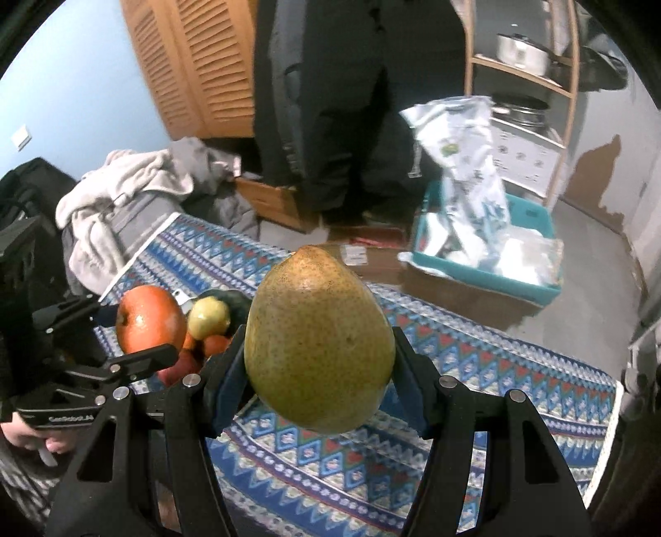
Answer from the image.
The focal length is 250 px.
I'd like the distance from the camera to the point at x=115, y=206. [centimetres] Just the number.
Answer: 51.3
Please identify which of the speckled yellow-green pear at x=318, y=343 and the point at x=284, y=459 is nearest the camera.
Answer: speckled yellow-green pear at x=318, y=343
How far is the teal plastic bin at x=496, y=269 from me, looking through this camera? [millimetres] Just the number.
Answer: 428
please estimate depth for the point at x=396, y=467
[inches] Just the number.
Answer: 9.7
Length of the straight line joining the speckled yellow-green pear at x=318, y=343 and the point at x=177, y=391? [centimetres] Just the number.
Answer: 4.9
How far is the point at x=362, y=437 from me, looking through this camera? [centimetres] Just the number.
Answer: 27.9
